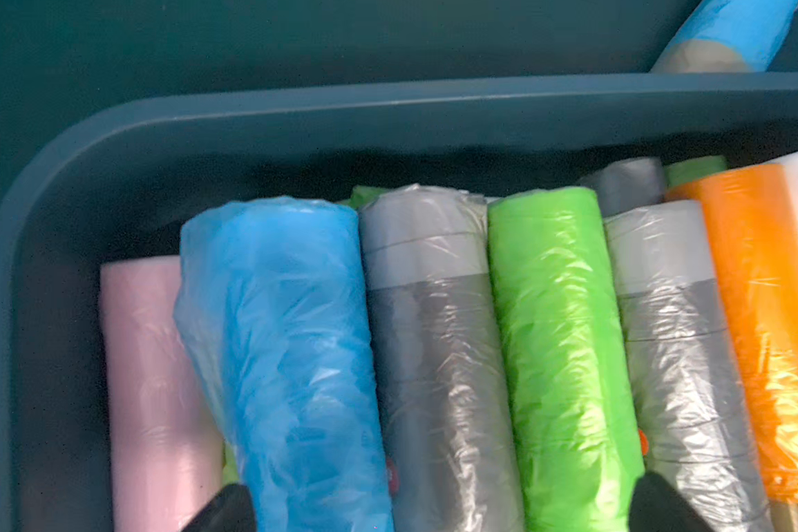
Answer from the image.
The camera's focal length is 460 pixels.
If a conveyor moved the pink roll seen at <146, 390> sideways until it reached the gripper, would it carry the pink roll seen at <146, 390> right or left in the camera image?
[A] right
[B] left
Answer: A
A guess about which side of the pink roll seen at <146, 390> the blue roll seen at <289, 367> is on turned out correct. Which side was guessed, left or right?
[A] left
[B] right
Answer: B
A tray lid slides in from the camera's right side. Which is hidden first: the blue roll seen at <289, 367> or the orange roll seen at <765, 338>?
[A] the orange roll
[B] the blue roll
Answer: A
